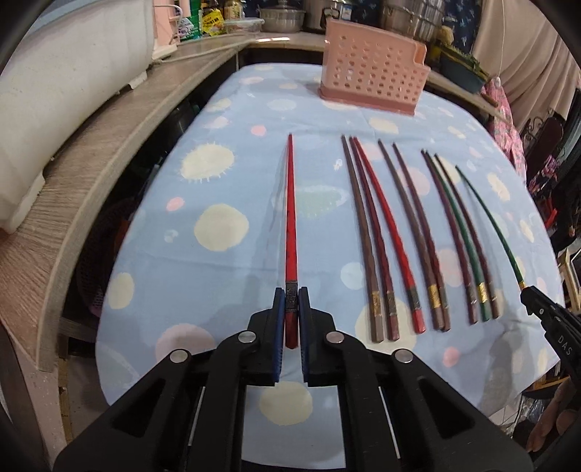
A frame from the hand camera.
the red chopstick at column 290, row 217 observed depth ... 18 centimetres
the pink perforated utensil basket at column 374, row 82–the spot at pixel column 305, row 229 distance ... 29 centimetres
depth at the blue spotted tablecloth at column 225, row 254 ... 17 centimetres
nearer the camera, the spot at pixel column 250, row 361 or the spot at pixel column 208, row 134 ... The spot at pixel column 250, row 361
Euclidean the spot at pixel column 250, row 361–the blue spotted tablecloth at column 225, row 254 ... 11 centimetres
